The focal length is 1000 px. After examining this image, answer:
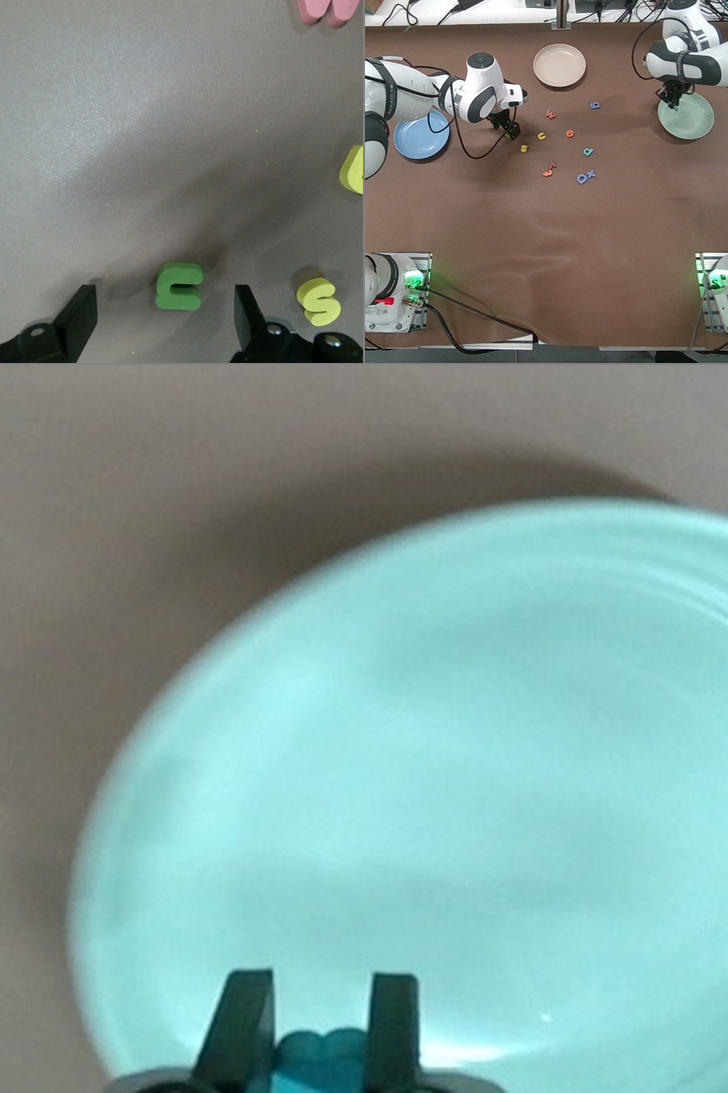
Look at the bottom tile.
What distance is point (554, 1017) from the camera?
0.844 feet

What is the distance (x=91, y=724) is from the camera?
0.214 metres

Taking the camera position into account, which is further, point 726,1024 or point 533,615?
point 726,1024

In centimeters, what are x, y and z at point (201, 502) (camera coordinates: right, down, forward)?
(-3.2, -4.5, 19.4)

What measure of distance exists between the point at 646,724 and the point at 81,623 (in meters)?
0.123

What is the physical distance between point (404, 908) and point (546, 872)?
1.36 inches

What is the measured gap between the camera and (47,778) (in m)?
0.220

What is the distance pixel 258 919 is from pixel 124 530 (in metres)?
0.093

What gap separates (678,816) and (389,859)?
68mm

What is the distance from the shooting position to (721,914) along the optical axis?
246 millimetres

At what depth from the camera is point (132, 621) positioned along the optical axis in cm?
20.4

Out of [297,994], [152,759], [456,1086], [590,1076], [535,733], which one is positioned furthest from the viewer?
[590,1076]

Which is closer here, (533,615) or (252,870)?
(533,615)

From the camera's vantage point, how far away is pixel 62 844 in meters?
0.228

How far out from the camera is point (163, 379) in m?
0.183

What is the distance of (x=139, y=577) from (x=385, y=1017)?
0.103 metres

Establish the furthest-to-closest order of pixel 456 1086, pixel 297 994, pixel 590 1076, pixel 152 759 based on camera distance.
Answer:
pixel 590 1076 > pixel 297 994 > pixel 152 759 > pixel 456 1086

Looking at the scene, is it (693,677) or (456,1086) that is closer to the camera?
(456,1086)

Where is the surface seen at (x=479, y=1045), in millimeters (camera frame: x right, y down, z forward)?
(30, 81, 259)

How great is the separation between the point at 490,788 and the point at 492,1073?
86mm

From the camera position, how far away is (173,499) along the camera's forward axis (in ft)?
0.634

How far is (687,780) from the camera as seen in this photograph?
0.227m

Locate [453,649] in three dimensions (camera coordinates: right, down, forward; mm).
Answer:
(18, -16, 203)
